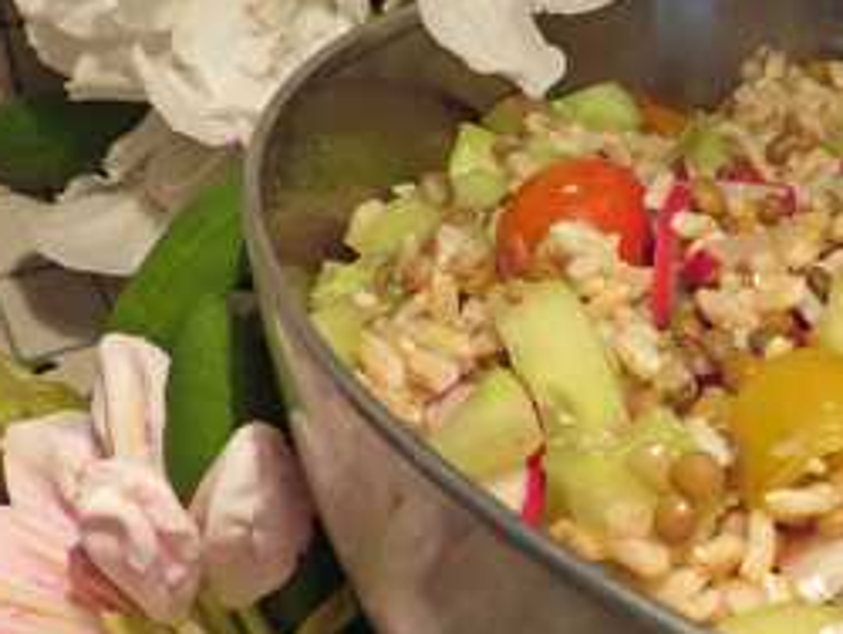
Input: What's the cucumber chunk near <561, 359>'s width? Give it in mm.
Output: 11 mm
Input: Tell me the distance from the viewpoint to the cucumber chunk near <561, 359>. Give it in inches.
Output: 13.5 in
